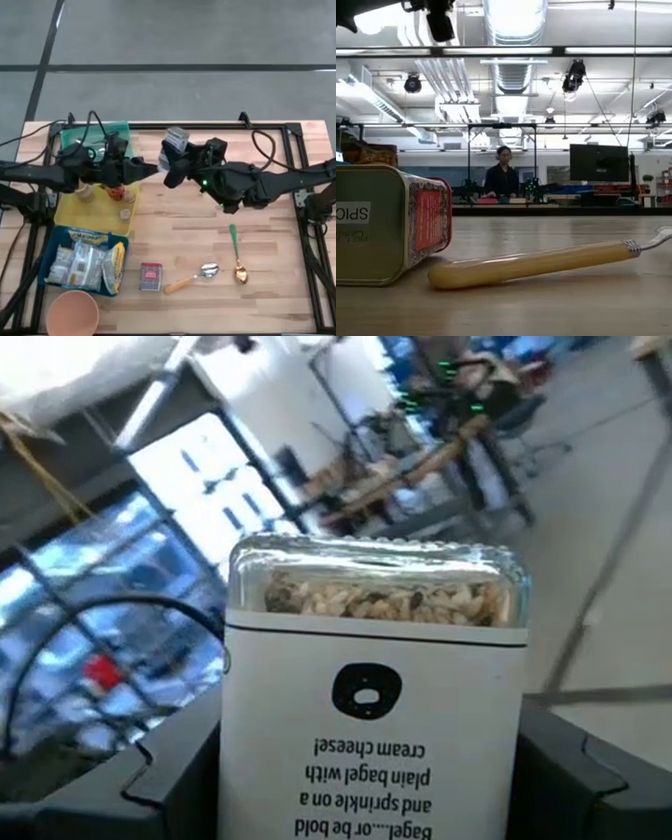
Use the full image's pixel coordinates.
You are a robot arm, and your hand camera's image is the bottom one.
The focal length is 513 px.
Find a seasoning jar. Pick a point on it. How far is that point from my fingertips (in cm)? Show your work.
Where the fingertips would meet: pixel (354, 700), depth ≈ 10.9 cm
Seasoning jar: pixel (373, 727), depth ≈ 7.0 cm
Forward = object depth - fingertip depth = 7.0 - 10.9 = -3.9 cm
Right of the fingertips ≈ -0.1 cm
Down from the fingertips ≈ -0.3 cm
Total distance = sqrt(forward^2 + right^2 + down^2) = sqrt((-3.9)^2 + (-0.1)^2 + (-0.3)^2) = 3.9 cm
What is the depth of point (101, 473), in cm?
452.6
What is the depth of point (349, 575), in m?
0.072
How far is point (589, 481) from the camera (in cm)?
366.9
